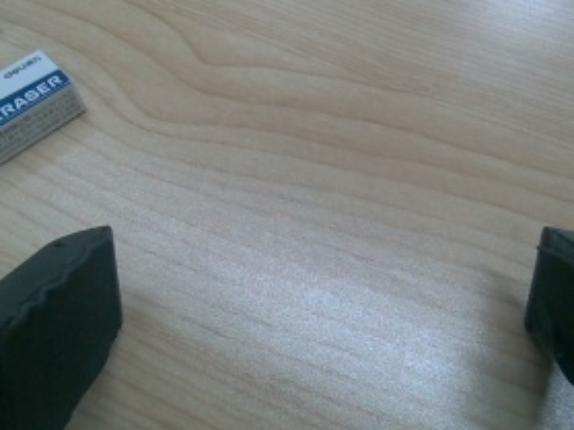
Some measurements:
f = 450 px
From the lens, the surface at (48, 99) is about 5 inches away.
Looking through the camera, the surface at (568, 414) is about 4 inches away.
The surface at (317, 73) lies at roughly 5 inches from the camera.
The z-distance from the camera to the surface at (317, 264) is 4 inches.
